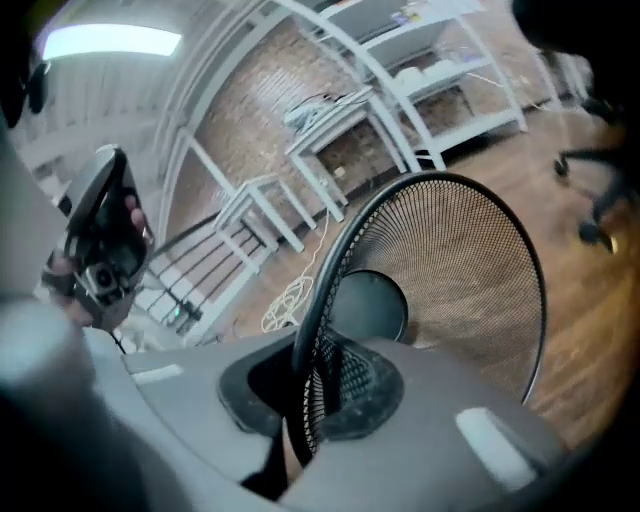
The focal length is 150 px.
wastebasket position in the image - (456, 270)
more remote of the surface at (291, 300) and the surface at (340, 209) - The surface at (340, 209).
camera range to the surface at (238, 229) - 2.01 m.
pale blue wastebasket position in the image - Pale blue wastebasket not found.
